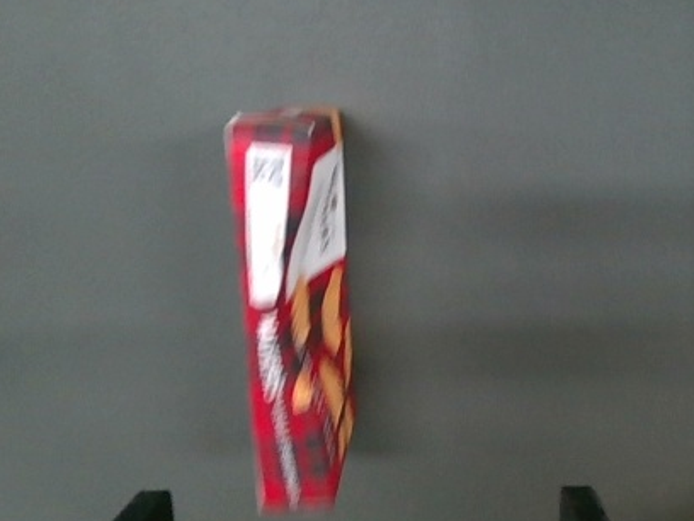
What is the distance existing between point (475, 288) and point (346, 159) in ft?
0.379

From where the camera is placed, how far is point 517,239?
1.336 ft

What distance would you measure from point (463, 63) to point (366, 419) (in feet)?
0.792

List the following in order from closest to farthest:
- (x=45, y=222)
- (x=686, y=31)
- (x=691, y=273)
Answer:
(x=686, y=31) → (x=691, y=273) → (x=45, y=222)

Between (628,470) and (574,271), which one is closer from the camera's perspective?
(574,271)

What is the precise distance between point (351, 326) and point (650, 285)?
0.195 m

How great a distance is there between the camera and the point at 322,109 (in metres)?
0.397

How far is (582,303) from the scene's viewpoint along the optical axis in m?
0.413

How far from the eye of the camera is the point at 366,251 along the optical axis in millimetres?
421

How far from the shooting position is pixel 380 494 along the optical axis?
46.9cm

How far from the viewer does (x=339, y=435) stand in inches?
15.33

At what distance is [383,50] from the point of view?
0.388 m

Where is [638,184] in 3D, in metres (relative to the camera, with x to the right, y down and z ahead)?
(0.178, -0.047, 0.389)

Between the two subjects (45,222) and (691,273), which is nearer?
(691,273)

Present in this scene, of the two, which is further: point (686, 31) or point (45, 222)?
point (45, 222)

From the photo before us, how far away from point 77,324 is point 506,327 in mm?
285

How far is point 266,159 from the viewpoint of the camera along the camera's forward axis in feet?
1.021

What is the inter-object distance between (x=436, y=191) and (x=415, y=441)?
0.576 ft

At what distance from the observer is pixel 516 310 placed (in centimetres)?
42.0

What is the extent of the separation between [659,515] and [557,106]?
299 millimetres

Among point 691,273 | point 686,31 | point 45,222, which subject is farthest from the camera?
point 45,222

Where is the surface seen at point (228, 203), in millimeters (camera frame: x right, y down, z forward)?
(-73, -35, 424)

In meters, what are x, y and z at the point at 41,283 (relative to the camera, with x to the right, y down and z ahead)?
(-0.199, 0.015, 0.453)
